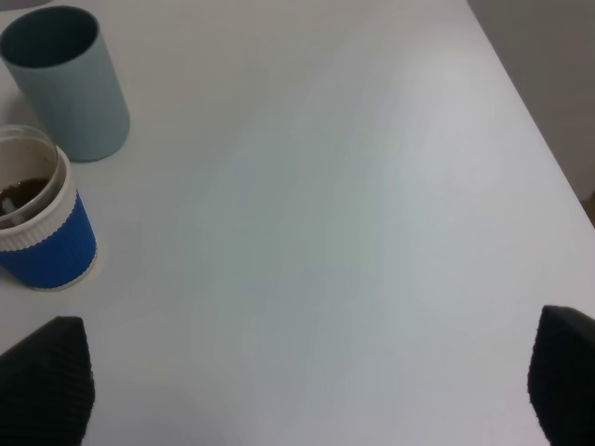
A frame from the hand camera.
Please tell me the depth of the blue-banded cup at (x=43, y=233) as seen from the camera. No need to be exact.
Answer: 0.33 m
how far left-right is the blue-banded cup at (x=43, y=233) relative to the hand
No need to be exact.
Answer: 0.15 m left
